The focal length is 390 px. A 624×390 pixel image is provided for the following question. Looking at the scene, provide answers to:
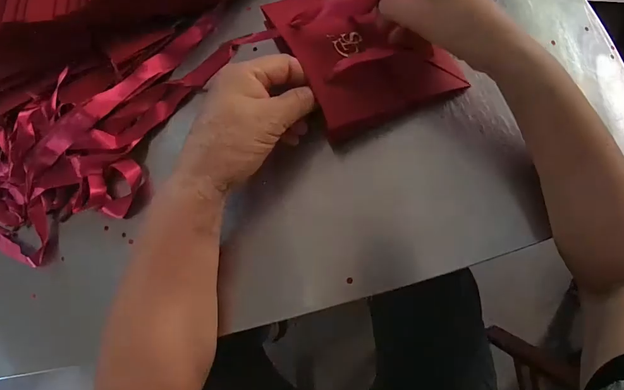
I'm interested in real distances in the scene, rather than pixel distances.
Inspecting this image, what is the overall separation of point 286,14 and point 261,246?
202 millimetres

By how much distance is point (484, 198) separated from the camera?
0.319 metres

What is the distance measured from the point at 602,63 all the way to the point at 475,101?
17.6cm

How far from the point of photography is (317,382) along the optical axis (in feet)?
3.056

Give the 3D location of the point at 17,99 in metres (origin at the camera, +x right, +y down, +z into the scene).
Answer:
(-0.317, -0.120, 0.331)

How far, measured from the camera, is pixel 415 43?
1.017 feet

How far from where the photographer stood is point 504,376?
0.872 m

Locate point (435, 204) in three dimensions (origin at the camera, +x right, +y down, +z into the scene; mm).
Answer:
(105, 6, 320)

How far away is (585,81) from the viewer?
31.3cm

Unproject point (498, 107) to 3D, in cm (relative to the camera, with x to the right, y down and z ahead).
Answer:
(16.9, -8.3, 31.9)

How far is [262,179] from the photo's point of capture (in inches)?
13.72

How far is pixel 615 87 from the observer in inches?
12.13

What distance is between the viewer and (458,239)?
317 mm

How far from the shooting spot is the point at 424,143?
32.4 cm
